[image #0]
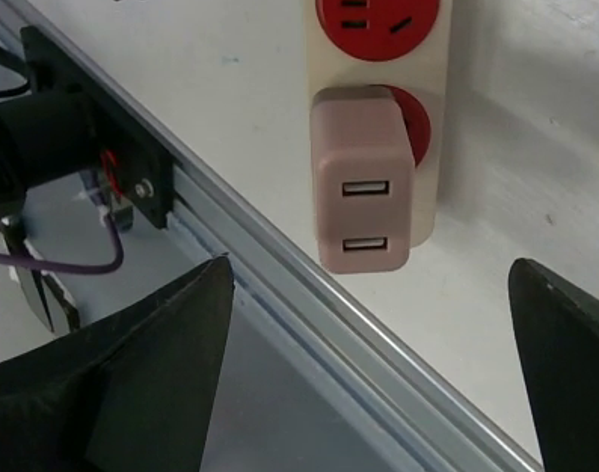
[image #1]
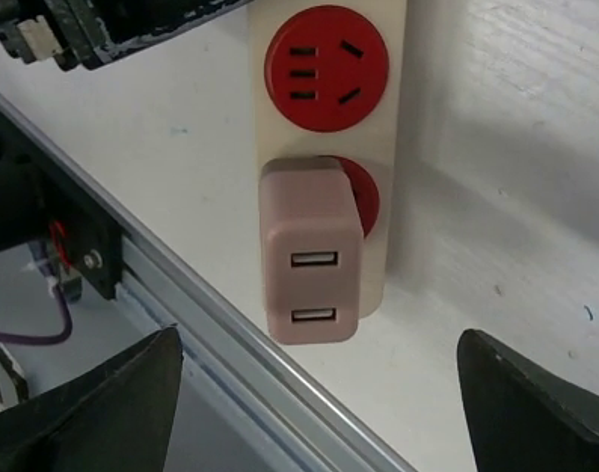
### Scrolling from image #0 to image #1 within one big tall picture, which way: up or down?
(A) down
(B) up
B

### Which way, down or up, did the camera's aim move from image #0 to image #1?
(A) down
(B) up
B

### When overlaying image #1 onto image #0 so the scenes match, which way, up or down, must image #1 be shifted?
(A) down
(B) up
B

